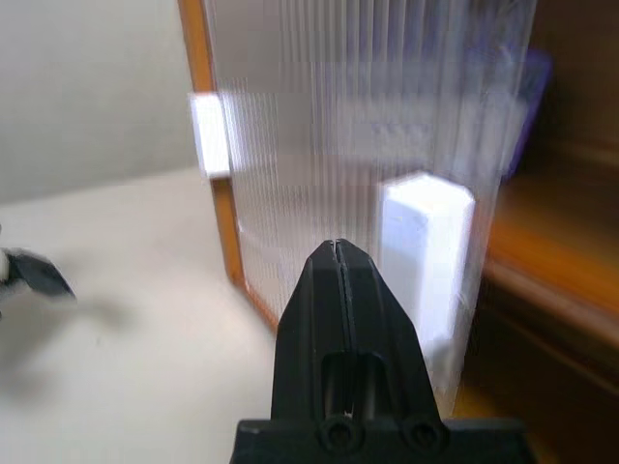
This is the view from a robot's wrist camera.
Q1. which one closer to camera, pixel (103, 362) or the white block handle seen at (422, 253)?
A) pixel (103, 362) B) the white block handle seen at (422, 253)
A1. B

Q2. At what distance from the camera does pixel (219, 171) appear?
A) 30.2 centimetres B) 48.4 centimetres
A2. A

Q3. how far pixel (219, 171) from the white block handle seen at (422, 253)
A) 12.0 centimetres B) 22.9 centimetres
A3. B

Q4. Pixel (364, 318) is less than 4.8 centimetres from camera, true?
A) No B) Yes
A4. A

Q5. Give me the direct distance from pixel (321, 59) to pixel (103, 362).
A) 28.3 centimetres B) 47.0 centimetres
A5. A

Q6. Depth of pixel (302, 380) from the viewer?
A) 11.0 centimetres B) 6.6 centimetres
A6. B

